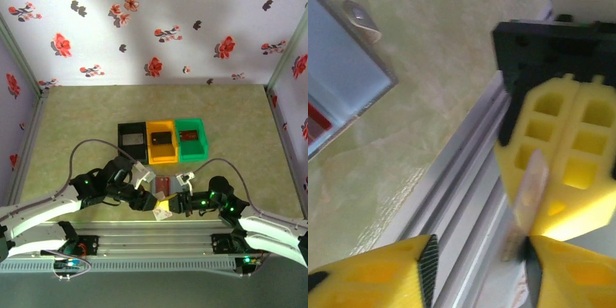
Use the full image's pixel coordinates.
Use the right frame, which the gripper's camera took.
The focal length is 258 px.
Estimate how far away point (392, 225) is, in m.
0.226
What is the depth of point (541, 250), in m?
0.076
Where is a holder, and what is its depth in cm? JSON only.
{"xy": [341, 66], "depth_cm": 21.4}
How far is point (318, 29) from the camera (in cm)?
20.7
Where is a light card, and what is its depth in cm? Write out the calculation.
Location: (530, 190)
Endpoints: (508, 260), (543, 155)
Span in pixels = √((543 − 508)² + (260 − 155)²) = 111 px
Real span ≈ 3.8 cm
Distance from the camera = focal length × real span / span in pixels = 258 × 3.8 / 111 = 8.8 cm
